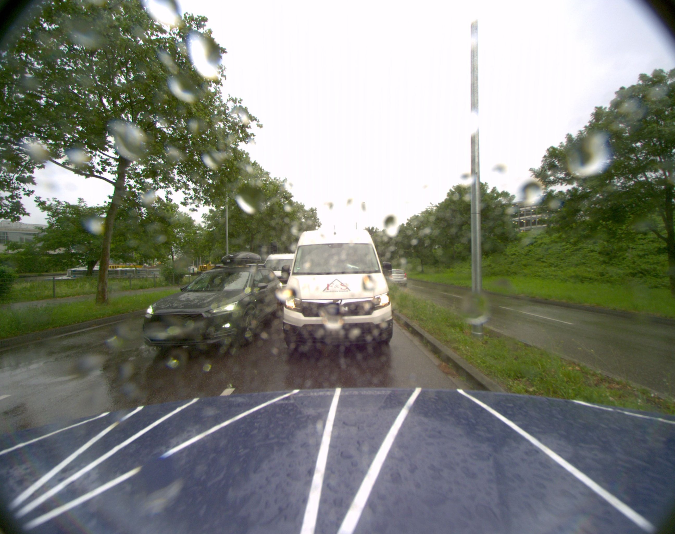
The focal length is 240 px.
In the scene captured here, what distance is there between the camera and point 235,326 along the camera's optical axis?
4.38 meters

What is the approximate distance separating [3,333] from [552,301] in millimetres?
18567

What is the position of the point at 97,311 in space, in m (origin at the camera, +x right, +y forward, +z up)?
(-9.09, 8.94, -1.57)

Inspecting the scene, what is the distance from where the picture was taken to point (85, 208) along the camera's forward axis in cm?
2287

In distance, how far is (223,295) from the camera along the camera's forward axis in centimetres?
545

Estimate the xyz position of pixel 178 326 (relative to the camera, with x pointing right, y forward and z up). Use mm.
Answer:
(-2692, 3988, -953)

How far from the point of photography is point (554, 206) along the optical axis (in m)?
10.4

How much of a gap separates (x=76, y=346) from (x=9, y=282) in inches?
536

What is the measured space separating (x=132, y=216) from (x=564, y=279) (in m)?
26.6

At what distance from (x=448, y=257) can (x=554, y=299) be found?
37.6 meters

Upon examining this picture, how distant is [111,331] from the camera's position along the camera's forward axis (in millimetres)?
7956

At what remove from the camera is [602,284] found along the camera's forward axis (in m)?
14.6

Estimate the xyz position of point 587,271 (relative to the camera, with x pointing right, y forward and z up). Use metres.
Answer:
(17.99, 17.16, -0.10)

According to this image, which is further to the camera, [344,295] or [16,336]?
[16,336]

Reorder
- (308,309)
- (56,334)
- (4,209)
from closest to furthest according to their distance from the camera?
(308,309) → (56,334) → (4,209)

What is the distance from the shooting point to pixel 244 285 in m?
6.22

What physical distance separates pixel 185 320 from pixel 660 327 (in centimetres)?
1261

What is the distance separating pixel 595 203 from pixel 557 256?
1518cm

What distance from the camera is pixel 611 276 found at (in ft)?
48.7

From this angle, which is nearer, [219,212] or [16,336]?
[16,336]

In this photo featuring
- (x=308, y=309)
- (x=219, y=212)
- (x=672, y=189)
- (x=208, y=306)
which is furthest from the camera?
(x=219, y=212)

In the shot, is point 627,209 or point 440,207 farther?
point 440,207

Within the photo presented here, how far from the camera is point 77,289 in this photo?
665 inches
